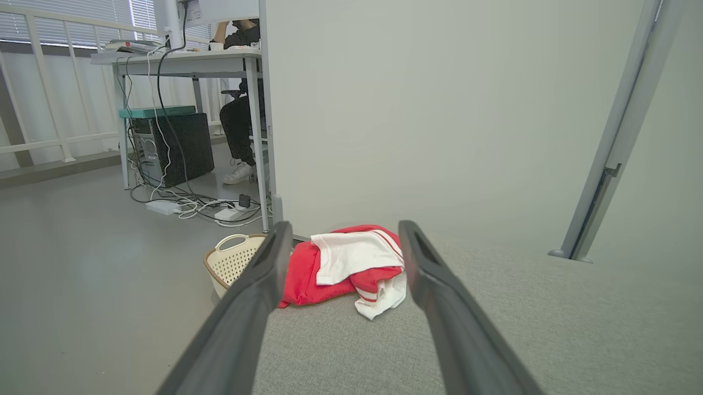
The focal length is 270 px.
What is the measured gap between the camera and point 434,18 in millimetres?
683

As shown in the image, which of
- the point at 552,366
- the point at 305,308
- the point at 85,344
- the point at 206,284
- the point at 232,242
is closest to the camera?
the point at 552,366

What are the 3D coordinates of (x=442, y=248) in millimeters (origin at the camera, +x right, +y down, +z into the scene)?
(174, 72, 503)

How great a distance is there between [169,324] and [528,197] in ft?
3.695

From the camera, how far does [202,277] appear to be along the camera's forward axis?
1.031m

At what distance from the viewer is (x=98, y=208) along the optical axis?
158.0 cm

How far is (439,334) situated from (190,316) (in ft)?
3.248

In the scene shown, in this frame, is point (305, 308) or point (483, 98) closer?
point (305, 308)

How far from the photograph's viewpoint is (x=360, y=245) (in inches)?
15.96

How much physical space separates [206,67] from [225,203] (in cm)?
73.8

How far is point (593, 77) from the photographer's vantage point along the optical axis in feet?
1.965

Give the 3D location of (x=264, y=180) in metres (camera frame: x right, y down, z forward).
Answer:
(-0.394, -0.138, 1.258)

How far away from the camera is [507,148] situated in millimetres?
724

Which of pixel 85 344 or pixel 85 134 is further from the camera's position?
pixel 85 134

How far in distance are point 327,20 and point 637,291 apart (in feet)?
3.067

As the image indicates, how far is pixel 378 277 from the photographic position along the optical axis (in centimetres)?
34.4

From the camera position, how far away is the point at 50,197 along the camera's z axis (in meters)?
1.707
